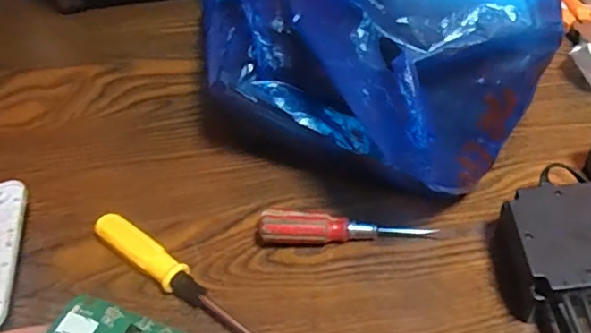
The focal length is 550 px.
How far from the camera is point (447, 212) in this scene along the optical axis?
16.41 inches

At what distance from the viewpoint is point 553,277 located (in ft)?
1.05

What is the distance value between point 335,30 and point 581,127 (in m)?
0.25

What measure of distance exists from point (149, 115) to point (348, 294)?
26.1 centimetres

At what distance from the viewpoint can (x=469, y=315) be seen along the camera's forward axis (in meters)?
0.37

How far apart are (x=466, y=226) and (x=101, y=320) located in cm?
24.9

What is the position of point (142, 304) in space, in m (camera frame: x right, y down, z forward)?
(-0.099, 0.092, 0.408)

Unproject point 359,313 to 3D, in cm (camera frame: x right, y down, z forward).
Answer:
(4.5, 9.8, 38.0)

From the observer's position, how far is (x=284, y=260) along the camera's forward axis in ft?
1.35

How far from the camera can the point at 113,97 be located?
1.744ft

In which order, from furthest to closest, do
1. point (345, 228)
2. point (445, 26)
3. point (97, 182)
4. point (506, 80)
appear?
point (97, 182) > point (345, 228) > point (506, 80) > point (445, 26)

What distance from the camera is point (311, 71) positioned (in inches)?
15.51

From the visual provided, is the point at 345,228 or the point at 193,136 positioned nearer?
the point at 345,228

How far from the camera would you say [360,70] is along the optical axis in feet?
1.13

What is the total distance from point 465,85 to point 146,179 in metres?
0.28

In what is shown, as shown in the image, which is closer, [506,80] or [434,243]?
[506,80]

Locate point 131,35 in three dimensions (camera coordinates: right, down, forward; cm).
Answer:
(-18.5, -15.4, 67.7)

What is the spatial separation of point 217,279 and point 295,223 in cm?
6.5

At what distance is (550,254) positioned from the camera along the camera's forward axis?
32.9 centimetres

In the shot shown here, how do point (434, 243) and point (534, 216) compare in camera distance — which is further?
point (434, 243)

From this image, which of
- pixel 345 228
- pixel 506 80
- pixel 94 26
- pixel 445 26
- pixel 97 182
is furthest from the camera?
pixel 94 26

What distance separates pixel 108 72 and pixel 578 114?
437mm

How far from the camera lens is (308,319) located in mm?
383
